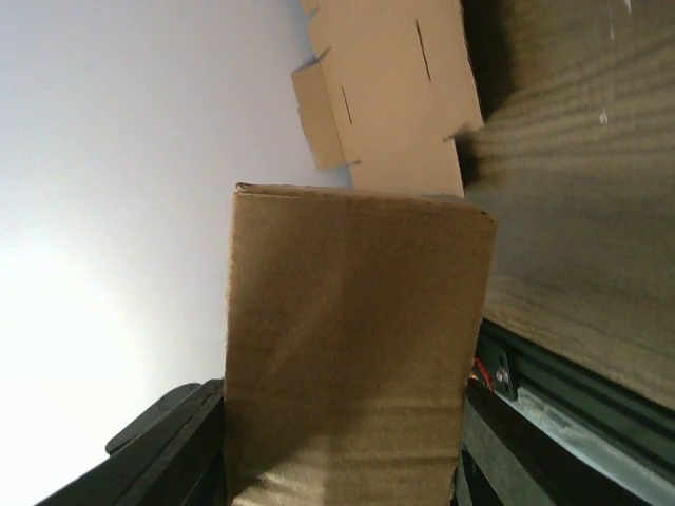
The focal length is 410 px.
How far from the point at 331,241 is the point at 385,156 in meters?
0.529

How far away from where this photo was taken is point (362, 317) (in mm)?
83

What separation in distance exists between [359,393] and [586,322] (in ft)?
1.017

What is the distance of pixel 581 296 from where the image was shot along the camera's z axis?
323 mm

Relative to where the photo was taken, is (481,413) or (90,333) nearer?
(481,413)

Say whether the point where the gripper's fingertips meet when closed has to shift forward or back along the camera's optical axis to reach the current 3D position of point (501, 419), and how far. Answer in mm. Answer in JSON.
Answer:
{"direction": "back", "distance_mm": 23}

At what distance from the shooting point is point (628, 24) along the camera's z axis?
227 mm

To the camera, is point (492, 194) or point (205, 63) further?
point (205, 63)

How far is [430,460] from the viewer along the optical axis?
88 mm

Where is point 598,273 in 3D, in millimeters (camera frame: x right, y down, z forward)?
(193, 15, 300)

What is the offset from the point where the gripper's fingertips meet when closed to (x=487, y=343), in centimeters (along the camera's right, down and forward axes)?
(17.0, 6.7, 36.8)

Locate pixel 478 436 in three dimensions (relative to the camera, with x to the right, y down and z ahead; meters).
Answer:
(0.028, 0.036, 0.081)

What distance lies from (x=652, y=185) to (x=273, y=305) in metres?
0.261

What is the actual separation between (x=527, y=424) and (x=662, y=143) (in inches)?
9.37

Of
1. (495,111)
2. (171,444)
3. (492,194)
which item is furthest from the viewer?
(492,194)

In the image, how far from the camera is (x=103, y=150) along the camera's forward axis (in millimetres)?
659

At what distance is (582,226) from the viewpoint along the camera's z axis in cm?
30.0

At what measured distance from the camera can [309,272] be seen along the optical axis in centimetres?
8.1

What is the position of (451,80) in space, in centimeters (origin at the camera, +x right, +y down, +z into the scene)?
(11.0, -16.3, 38.7)

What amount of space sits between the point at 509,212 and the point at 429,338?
0.323 metres

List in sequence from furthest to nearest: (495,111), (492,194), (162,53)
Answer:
(162,53)
(492,194)
(495,111)

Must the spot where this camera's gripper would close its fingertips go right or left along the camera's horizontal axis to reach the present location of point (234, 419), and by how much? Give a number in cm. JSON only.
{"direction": "left", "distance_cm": 2.3}

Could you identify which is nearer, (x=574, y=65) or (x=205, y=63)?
(x=574, y=65)

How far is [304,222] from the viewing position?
3.15 inches

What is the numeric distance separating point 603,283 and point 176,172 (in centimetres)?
63.3

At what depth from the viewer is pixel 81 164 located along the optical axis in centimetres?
65.2

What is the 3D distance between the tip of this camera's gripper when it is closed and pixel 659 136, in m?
0.247
